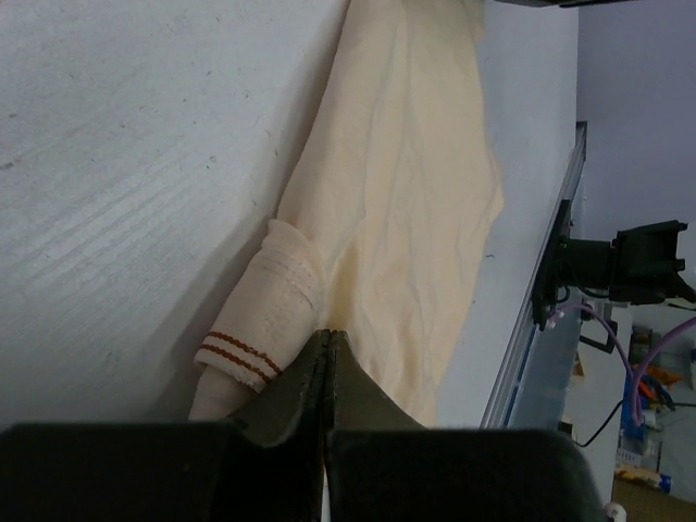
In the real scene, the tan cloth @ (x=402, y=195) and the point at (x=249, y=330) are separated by 4.1 in, point to point.
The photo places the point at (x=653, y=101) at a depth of 25.3 in.
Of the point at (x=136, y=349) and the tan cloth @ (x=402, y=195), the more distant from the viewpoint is the tan cloth @ (x=402, y=195).
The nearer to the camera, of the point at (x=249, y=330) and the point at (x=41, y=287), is the point at (x=41, y=287).
